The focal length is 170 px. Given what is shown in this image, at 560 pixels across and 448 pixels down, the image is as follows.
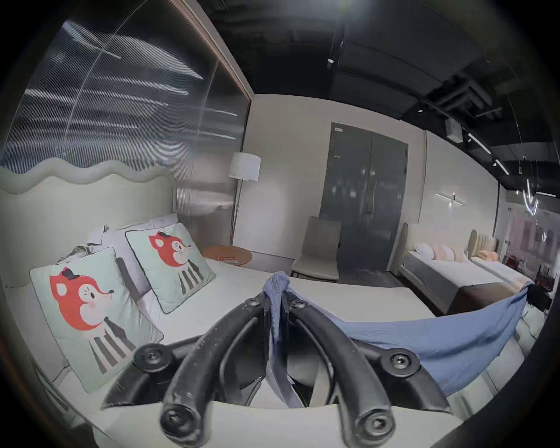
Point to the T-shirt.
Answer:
[439,336]

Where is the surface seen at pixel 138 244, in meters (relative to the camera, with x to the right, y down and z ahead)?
(-0.647, 0.096, 0.572)

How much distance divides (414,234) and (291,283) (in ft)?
8.120

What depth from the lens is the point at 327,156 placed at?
7.805 feet

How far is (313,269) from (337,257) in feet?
4.473

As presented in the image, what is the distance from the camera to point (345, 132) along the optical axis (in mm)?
2273

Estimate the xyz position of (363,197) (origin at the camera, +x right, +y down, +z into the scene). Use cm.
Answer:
(133.1, -41.8, 242.3)

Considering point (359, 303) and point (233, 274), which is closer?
point (359, 303)

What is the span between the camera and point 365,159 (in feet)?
7.590

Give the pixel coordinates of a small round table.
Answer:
(226, 255)

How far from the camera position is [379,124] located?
85.14 inches

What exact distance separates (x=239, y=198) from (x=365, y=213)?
203.2 cm

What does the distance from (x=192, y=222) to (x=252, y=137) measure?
170.1 centimetres

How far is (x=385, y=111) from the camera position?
203.3cm

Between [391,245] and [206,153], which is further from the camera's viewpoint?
[391,245]

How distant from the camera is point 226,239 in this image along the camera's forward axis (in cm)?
243.0

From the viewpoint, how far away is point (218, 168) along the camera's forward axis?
6.306 feet

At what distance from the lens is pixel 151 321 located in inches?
17.64

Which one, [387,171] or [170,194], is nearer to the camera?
[170,194]
